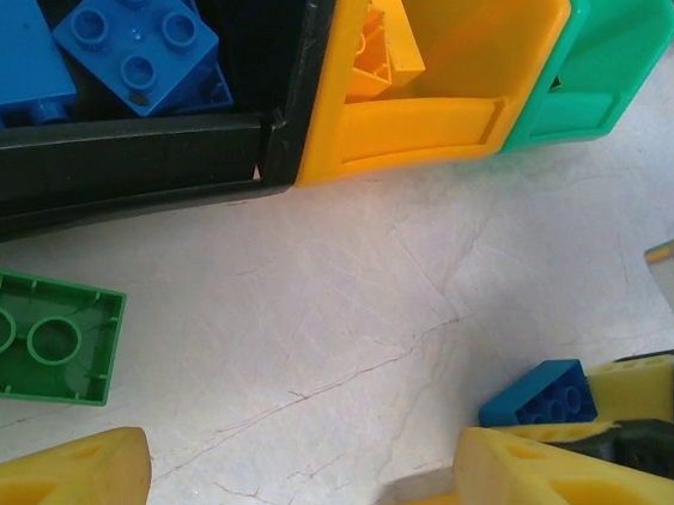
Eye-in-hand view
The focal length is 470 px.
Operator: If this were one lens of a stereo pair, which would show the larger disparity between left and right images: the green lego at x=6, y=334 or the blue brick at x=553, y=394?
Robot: the green lego
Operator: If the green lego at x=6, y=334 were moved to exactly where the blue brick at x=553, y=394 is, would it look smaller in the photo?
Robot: yes
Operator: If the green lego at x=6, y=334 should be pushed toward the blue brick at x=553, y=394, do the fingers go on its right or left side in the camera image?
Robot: left
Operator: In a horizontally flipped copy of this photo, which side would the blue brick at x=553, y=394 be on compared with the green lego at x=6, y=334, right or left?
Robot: left
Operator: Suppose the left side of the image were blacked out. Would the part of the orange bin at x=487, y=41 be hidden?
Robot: no
